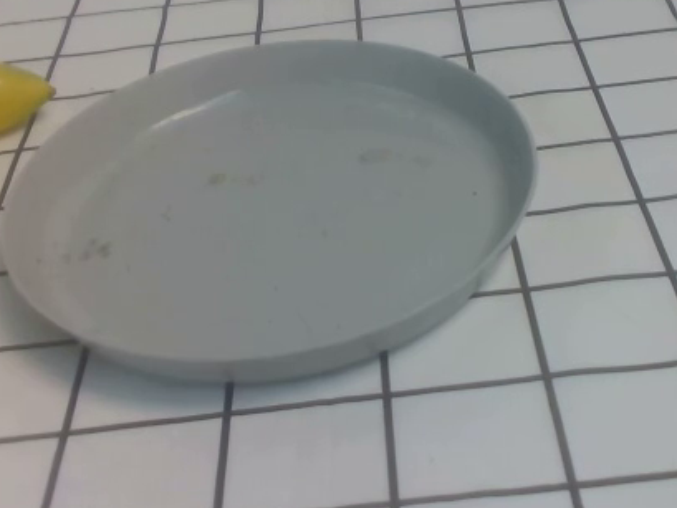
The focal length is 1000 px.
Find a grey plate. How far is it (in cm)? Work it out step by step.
Position in the image: (278, 201)
Endpoints: (6, 266), (535, 160)
Size in the image = sqrt((535 - 6)^2 + (266 - 160)^2) = 540 px
Actual size: about 18.4 cm
Distance = focal length * actual size / size in the image = 1000 * 18.4 / 540 = 34.1 cm
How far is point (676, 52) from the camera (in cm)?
43.9
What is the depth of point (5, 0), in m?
0.535
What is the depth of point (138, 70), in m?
0.466
